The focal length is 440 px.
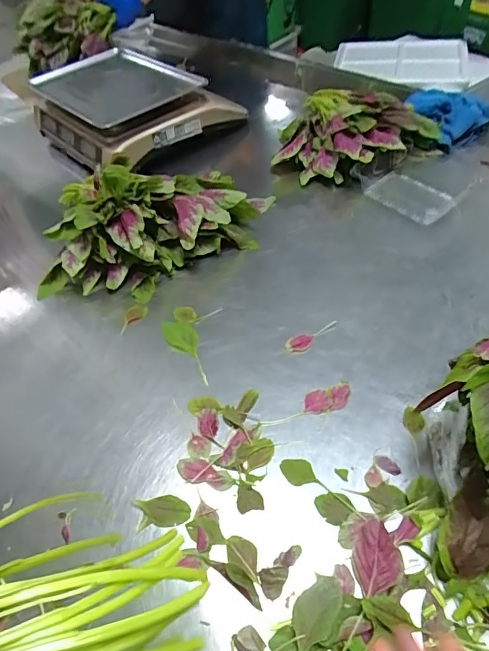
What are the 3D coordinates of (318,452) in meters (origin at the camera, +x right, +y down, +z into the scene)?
(0.082, 0.141, 0.487)

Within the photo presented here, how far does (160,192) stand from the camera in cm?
70.0

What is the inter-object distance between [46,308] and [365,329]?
0.47 m

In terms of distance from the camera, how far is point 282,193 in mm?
849

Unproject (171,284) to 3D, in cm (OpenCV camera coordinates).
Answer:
(-11.3, -6.3, 69.3)

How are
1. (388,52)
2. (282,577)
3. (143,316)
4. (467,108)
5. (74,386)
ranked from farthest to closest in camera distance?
(388,52) → (467,108) → (143,316) → (74,386) → (282,577)

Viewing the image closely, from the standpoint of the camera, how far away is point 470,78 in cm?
184.6

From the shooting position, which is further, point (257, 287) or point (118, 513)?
point (257, 287)

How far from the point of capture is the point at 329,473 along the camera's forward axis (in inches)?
18.48

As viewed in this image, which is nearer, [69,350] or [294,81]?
[69,350]

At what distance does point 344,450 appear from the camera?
48.8cm

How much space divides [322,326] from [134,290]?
28.5cm

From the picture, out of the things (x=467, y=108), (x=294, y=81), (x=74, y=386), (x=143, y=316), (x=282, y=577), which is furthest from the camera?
(x=294, y=81)

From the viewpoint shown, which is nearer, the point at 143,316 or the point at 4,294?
the point at 143,316

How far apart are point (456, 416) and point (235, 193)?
47.4cm

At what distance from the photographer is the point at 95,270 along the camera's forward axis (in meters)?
0.70

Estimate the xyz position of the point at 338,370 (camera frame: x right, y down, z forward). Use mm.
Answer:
(119, 57, 560)

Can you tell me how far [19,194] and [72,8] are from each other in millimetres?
400

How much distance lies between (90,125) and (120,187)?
0.21m

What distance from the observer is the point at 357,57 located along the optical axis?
2080mm

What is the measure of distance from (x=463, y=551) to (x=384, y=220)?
0.53 metres

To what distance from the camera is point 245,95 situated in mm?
1152

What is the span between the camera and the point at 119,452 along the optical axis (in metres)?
0.50
